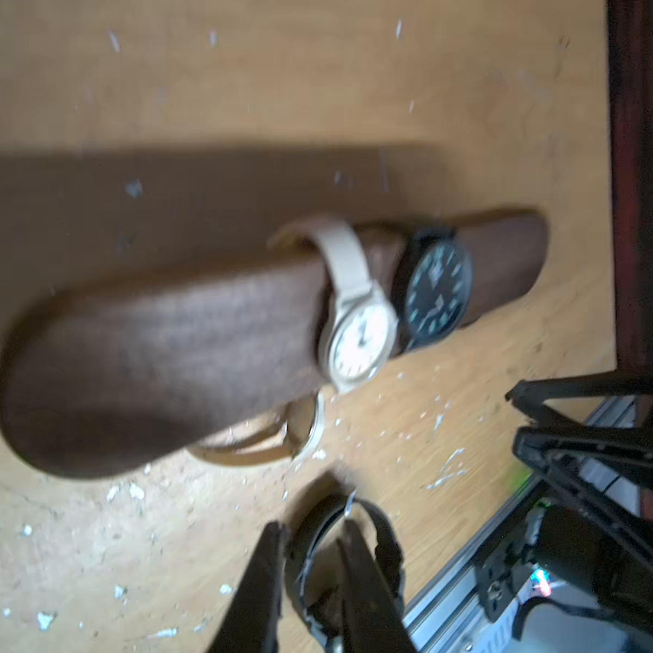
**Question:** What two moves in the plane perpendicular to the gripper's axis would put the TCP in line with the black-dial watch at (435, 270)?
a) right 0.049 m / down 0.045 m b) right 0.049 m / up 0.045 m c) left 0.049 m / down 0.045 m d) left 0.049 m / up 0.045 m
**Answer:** b)

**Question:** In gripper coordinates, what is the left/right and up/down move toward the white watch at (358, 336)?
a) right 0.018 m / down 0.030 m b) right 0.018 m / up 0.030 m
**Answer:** b)

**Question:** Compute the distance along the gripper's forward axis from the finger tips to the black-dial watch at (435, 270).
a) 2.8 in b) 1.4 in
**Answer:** a)

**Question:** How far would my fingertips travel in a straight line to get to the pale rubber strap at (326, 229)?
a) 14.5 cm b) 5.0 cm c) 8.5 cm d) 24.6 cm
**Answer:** c)

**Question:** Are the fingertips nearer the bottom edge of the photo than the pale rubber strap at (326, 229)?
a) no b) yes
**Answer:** b)

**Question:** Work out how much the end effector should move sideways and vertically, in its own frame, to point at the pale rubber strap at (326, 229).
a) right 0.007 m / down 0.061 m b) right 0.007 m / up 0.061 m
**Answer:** b)

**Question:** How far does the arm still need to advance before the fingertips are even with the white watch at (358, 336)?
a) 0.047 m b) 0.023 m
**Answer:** a)

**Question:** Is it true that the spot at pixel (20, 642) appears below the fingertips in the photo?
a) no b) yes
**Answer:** b)

